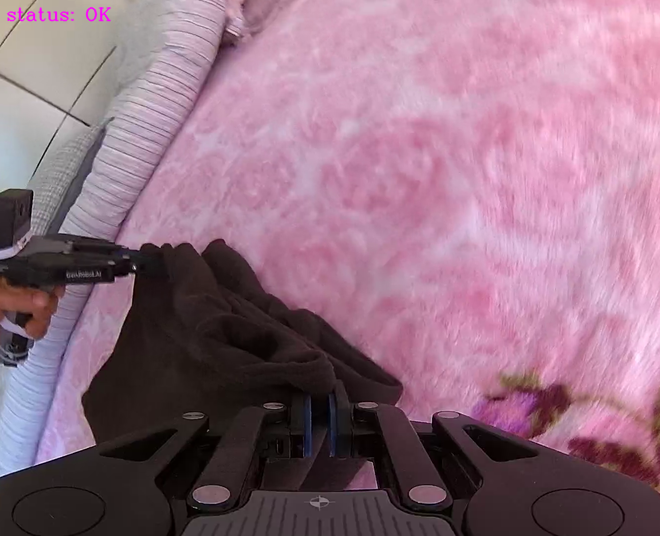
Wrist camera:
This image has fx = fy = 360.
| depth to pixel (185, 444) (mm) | 69 |
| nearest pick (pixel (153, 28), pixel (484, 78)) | pixel (484, 78) |
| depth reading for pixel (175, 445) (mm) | 67 |
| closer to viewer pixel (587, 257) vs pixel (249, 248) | pixel (587, 257) |
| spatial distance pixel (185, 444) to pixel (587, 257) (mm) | 220 |
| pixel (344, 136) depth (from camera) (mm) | 360 |
